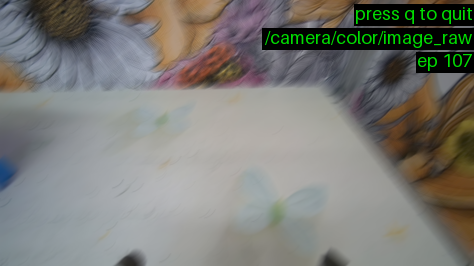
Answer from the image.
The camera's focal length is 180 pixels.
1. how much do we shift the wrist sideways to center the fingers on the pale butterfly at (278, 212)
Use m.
0.058 m to the right
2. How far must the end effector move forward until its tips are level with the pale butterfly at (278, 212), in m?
0.097 m
